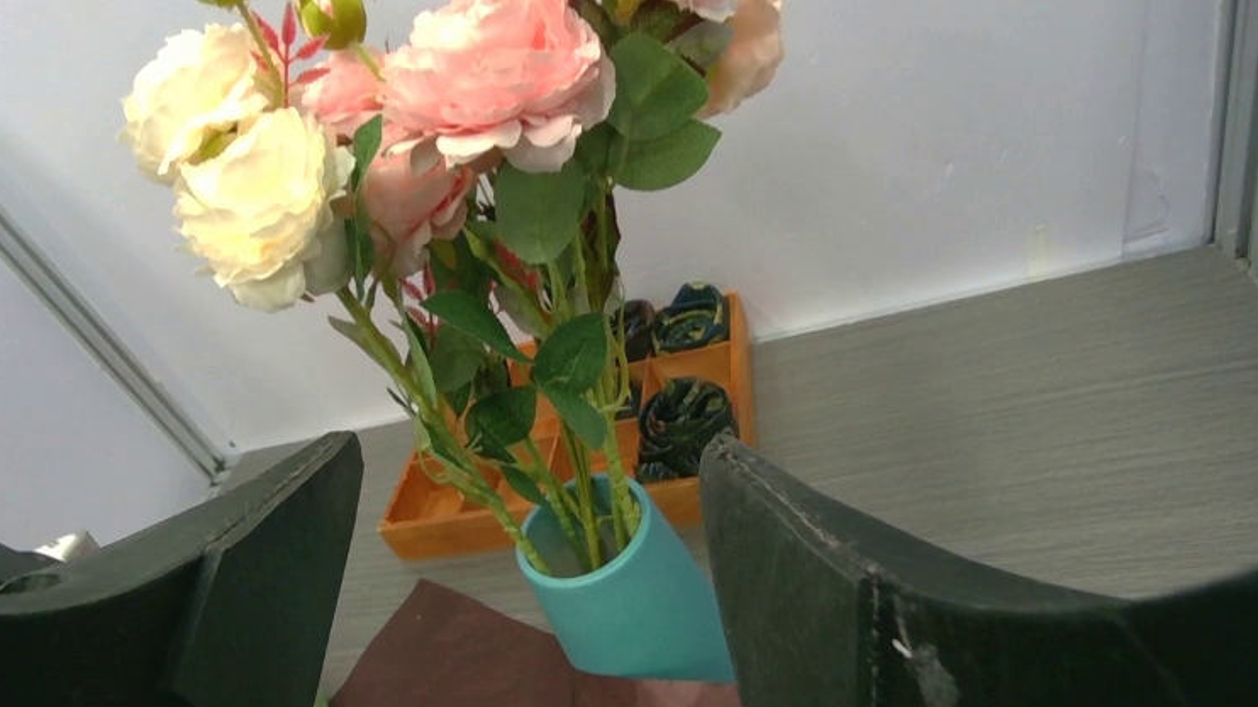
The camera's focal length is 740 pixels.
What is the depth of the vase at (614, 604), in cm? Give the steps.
True span ≈ 7.6 cm
Edge pixels: (556, 636), (695, 562)
Span in the image = √((695 - 556)² + (636 - 562)²) = 157 px
Distance = focal length × true span / span in the image = 740 × 7.6 / 157 = 35.8 cm
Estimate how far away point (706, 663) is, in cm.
36.3
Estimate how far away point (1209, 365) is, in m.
0.521
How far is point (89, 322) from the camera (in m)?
0.939
